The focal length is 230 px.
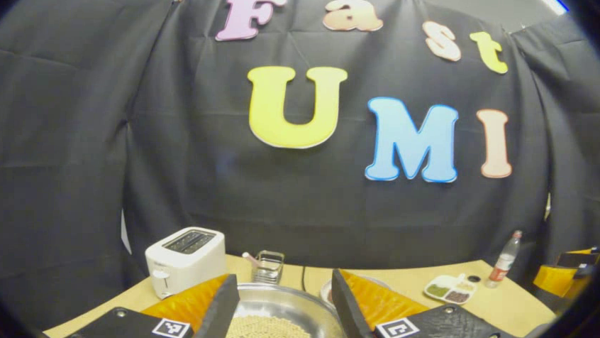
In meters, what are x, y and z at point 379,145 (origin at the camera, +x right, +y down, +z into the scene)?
(0.287, -0.093, 0.784)

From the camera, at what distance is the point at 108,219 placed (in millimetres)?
649

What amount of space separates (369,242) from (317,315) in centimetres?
48.2

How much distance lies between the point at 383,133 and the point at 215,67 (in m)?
0.734

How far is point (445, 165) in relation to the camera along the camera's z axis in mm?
766

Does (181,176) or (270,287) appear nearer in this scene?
(270,287)

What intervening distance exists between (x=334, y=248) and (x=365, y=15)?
46.13 inches

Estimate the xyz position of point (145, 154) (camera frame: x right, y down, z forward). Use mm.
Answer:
(-647, -66, 794)

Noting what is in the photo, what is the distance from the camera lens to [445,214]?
0.770 metres

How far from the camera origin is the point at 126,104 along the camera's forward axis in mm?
749

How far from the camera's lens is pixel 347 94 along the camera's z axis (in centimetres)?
79.0

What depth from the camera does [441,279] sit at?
596 millimetres

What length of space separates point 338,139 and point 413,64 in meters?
0.508

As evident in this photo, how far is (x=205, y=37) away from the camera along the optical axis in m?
0.831

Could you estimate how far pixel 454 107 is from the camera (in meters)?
0.763

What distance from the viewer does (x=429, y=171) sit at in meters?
0.775

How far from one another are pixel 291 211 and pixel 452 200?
654 millimetres

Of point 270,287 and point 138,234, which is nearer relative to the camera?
point 270,287

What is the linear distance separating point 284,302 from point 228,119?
706mm

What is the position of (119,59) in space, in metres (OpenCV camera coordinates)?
(-0.790, -0.549, 0.648)

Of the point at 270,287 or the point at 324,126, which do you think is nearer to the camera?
the point at 270,287
